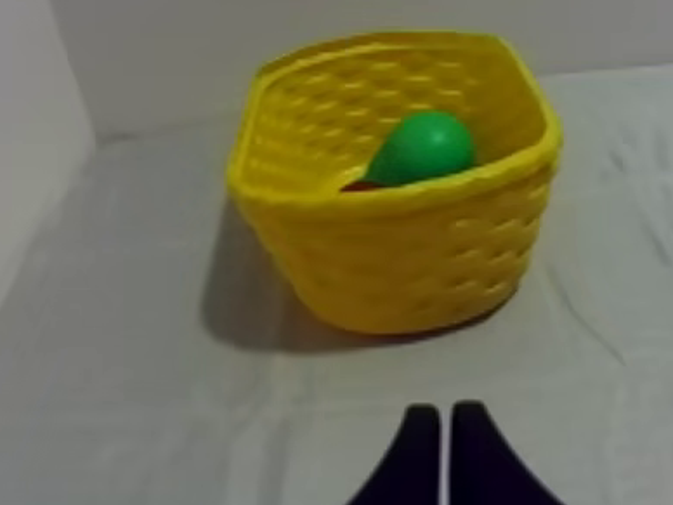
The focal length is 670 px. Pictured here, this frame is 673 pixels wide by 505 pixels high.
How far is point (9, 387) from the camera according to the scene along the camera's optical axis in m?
0.418

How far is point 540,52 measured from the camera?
627 mm

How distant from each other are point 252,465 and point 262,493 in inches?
0.76

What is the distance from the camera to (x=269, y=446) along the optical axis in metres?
0.342

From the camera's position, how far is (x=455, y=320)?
14.65 inches

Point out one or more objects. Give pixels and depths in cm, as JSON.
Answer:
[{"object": "basket", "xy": [401, 242], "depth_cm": 32.5}]

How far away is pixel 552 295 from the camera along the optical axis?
1.272ft

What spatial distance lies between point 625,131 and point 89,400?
46.1 centimetres

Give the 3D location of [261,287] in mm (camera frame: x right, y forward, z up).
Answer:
(-51, 451, -23)

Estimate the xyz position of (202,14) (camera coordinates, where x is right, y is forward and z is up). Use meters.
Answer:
(-0.137, 0.627, 0.233)

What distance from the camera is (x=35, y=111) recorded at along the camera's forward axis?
59.1 cm

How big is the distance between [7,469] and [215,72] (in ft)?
1.441

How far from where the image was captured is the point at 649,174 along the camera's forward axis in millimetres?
464

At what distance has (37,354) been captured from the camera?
1.447 ft

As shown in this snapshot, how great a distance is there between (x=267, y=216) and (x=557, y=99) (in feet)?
1.229

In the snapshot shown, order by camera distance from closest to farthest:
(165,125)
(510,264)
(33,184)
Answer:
(510,264) → (33,184) → (165,125)

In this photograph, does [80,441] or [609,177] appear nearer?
[80,441]
